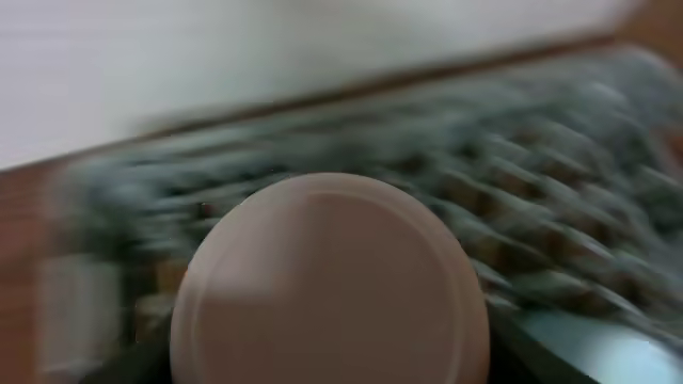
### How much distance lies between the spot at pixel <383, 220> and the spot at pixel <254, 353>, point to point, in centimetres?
3.4 cm.

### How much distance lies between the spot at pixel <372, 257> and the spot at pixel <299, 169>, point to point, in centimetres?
25.8 cm.

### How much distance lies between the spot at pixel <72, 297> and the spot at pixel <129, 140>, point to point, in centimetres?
18.2 cm.

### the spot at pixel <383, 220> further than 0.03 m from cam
Yep.

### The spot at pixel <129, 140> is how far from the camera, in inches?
13.6 in.

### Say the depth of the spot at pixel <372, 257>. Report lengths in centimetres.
6.6 cm.

